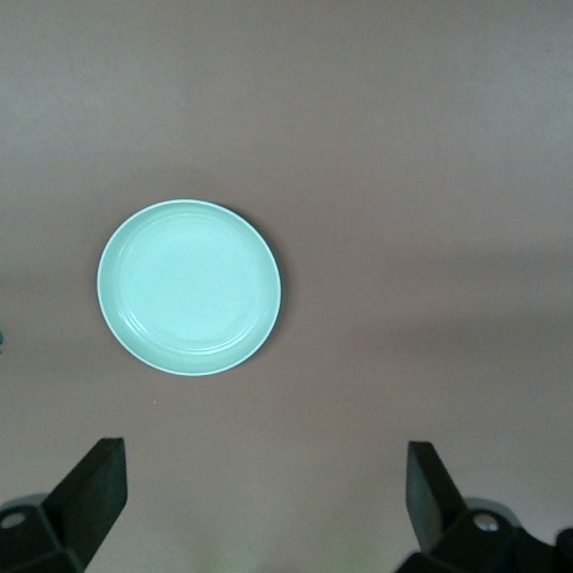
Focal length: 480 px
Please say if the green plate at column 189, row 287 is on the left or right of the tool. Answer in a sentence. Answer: For the green plate, it's left.
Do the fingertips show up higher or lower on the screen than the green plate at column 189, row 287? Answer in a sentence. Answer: In the image, the fingertips appear lower than the green plate at column 189, row 287.
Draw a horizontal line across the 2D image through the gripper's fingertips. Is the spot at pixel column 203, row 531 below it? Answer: Yes.
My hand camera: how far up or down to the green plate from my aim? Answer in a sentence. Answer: Offset is 5 mm up.
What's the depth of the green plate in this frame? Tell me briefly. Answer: Somewhere near 537 mm.
